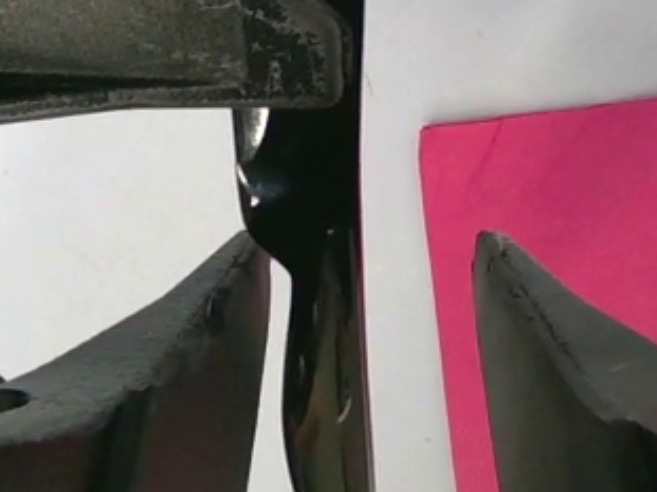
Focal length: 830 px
Find the distance between the spot at pixel (624,309) and the camera.
Answer: around 36.1 cm
the spot at pixel (546,134) vs the spot at pixel (256,62), which is further away
Answer: the spot at pixel (546,134)
Please tell me the depth of the spot at pixel (539,153) as seen from the camera.
Answer: around 35.7 cm
Compare the spot at pixel (453,322) with the spot at pixel (516,298): which one is closer to the camera?
Answer: the spot at pixel (516,298)
Give me the range from the camera to the spot at pixel (467,450).
Answer: around 39.9 cm
